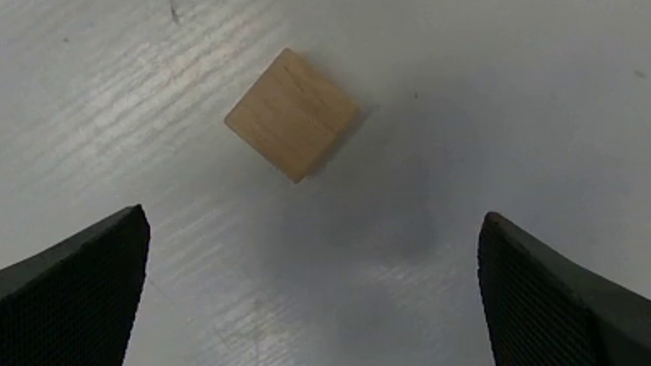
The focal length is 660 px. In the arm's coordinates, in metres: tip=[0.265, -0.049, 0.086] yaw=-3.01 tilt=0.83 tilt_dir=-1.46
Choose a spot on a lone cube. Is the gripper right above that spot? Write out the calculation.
Lone cube: at (291, 114)
Where the gripper would land: (314, 185)
Gap right in the image ≈ -0.007 m
Gap up in the image ≈ 0.024 m
Image right, in the arm's axes = (cos(yaw), sin(yaw)) = (cos(-3.01), sin(-3.01)) = (-0.991, -0.131)
Image up, in the arm's axes = (-sin(yaw), cos(yaw)) = (0.131, -0.991)
Move = gap right · image right + gap up · image up = -0.007 · (-0.991, -0.131) + 0.024 · (0.131, -0.991) = (0.010, -0.023) m
New position = tip + move = (0.265, -0.049) + (0.010, -0.023) = (0.275, -0.072) m
Distance to move = √(0.010² + (-0.023)²) = 0.025 m
Lined up (within 0.02 m)? 0.025 ≥ 0.02, so no
